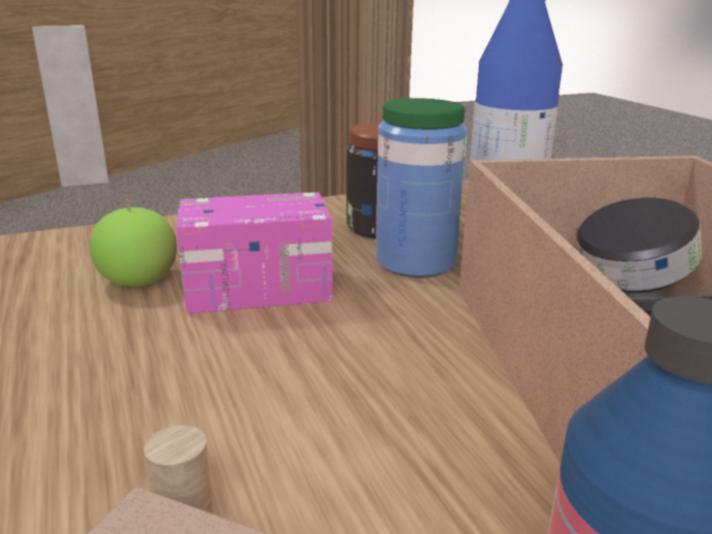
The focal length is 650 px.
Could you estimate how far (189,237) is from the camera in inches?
20.08

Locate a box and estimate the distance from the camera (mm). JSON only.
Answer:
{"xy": [255, 252], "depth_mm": 526}

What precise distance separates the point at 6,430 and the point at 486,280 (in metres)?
0.341

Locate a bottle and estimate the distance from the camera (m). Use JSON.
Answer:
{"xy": [670, 459], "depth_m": 0.187}

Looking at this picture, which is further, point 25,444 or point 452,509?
point 25,444

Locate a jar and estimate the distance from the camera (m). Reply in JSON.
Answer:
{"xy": [419, 186], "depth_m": 0.560}

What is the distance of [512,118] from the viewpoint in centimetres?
57.2

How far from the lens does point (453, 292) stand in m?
0.577

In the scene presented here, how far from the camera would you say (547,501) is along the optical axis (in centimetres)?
34.8

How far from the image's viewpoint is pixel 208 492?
31.5 cm

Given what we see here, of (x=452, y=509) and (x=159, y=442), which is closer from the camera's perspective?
(x=159, y=442)

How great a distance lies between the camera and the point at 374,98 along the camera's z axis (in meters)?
2.374

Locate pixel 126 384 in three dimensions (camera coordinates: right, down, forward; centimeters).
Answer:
(-15.7, 8.0, 44.6)

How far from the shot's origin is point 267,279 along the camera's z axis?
0.538 m

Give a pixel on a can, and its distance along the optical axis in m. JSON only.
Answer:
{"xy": [642, 242], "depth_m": 0.454}

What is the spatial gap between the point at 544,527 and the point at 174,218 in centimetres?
54.6

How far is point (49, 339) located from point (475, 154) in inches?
15.69

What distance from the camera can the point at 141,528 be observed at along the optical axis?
26.7 centimetres

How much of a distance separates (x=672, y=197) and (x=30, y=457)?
0.525m

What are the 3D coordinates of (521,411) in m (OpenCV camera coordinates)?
(0.108, 0.094, 0.420)

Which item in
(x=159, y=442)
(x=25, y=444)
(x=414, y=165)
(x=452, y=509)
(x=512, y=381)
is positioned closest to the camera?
(x=159, y=442)
